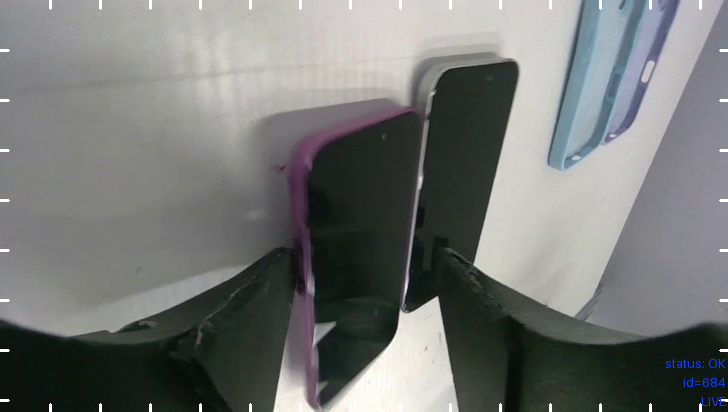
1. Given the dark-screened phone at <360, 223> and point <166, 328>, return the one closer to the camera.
point <166, 328>
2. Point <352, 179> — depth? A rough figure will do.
about 142 millimetres
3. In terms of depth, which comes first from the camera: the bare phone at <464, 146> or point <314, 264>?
point <314, 264>
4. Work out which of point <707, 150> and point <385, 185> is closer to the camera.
point <385, 185>
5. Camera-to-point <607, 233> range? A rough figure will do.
about 572 millimetres
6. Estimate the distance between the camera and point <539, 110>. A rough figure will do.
about 252 millimetres
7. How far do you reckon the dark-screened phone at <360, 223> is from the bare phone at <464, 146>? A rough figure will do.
about 76 millimetres
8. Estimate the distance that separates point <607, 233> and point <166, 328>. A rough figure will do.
about 647 millimetres
